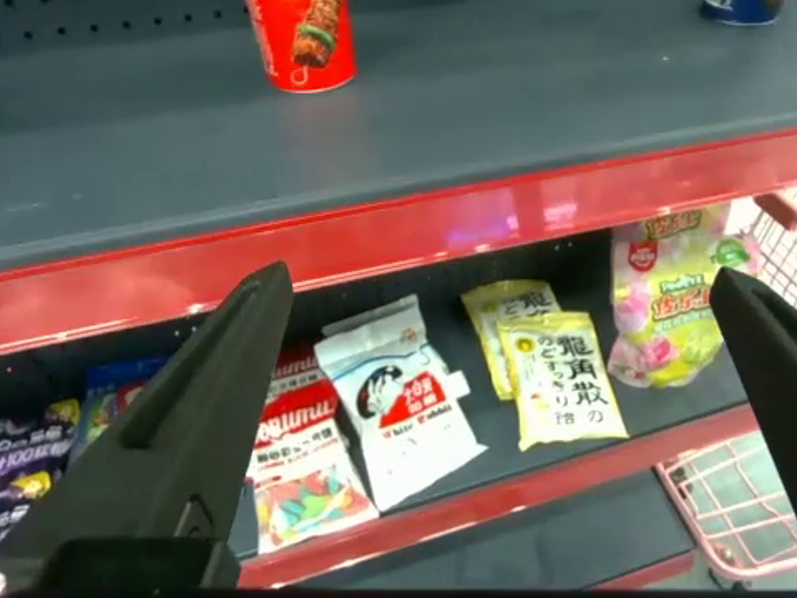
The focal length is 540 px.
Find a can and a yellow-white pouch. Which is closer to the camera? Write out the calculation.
Can: at (301, 25), depth ~ 35.4 cm
Yellow-white pouch: at (567, 399), depth ~ 66.7 cm
Comparison: 35.4 < 66.7
Closer to the camera: can
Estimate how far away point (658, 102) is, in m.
0.366
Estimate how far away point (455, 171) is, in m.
0.308
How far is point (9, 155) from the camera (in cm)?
33.7
